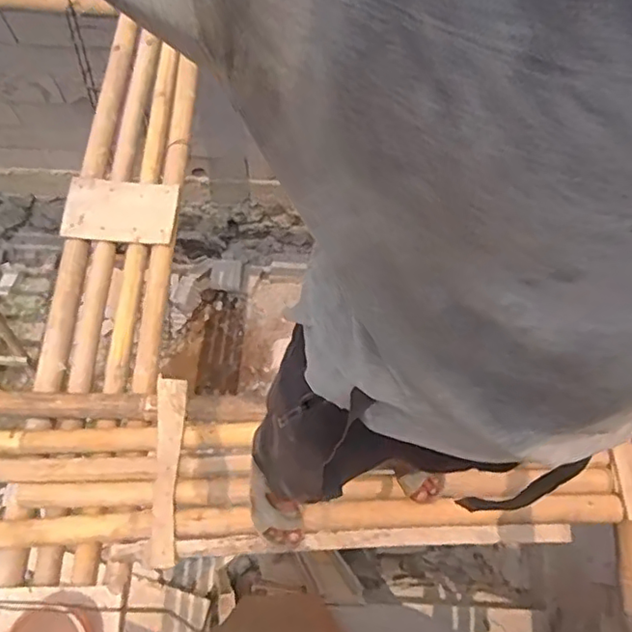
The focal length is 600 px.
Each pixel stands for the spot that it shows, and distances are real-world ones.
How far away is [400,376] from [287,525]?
945mm

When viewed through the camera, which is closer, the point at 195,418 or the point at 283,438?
the point at 283,438

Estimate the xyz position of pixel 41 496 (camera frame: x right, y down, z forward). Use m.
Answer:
(-0.596, 0.392, 1.304)

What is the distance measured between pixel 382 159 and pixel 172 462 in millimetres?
1200

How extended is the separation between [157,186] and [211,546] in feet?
3.066

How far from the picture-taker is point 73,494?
4.335ft

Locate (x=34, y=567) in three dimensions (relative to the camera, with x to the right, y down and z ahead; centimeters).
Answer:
(-61.6, 55.0, 131.2)

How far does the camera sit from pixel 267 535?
1.257m

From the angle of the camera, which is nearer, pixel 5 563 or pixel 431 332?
pixel 431 332

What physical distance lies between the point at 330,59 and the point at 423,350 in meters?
0.204

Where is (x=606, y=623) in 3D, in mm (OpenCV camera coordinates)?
(1057, 1120, 2197)

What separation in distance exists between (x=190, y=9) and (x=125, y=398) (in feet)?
4.155

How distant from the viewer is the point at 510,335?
0.314 metres

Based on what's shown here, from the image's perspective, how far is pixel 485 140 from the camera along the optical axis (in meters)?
0.206

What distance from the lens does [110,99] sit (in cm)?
164.4

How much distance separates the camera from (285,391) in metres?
0.608

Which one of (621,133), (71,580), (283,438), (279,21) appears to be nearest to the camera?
(621,133)

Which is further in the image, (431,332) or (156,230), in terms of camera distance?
(156,230)

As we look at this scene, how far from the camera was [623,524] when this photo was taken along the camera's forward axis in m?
1.367

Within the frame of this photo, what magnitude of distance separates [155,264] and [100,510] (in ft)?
2.023

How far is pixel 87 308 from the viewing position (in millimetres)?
1532

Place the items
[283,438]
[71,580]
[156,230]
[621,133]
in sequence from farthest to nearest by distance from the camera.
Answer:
[156,230]
[71,580]
[283,438]
[621,133]

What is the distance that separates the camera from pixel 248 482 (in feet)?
4.332
